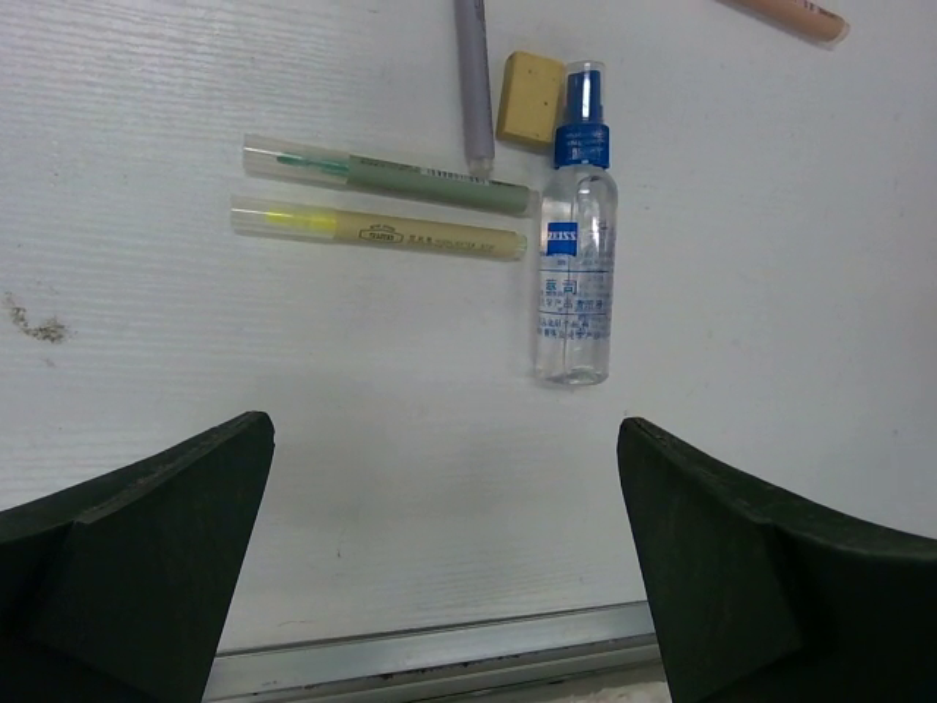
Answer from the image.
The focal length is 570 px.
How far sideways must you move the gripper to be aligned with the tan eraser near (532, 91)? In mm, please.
right: 33 mm

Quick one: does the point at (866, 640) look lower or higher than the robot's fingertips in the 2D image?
lower

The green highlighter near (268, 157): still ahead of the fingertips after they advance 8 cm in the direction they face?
yes

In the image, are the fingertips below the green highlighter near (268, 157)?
yes

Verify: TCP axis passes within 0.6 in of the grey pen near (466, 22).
no

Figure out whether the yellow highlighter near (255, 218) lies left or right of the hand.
left

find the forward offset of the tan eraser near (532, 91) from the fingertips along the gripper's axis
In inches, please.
~5.8 in

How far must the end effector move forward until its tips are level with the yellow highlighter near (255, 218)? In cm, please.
~9.5 cm

